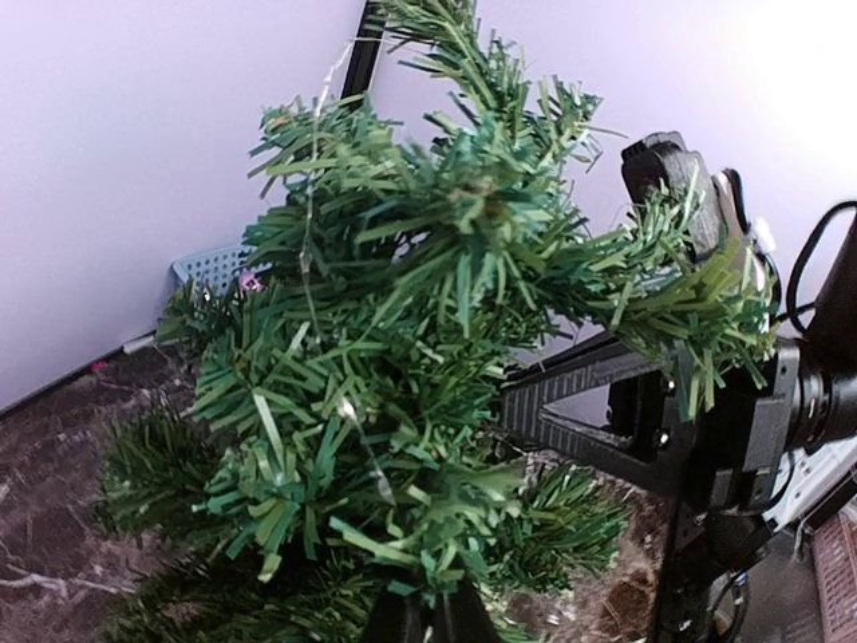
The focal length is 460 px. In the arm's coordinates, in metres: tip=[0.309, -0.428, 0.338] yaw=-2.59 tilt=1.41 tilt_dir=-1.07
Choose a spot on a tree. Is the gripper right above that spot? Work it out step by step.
Tree: pixel (335, 465)
Where the gripper would land: (428, 567)
Error right in the picture ~ -0.025 m
Error up in the picture ~ 0.017 m
Picture right, in the arm's axes = (cos(yaw), sin(yaw)) = (cos(-2.59), sin(-2.59)) = (-0.852, -0.524)
Picture up, in the arm's axes = (-sin(yaw), cos(yaw)) = (0.524, -0.852)
Move = error right * picture right + error up * picture up = -0.025 * (-0.852, -0.524) + 0.017 * (0.524, -0.852) = (0.030, -0.001) m
New position = tip + move = (0.309, -0.428) + (0.030, -0.001) = (0.339, -0.429) m
Length of the move = sqrt(0.030**2 + (-0.001)**2) = 0.030 m
Lined up (within 0.02 m)? 0.030 >= 0.02, so no
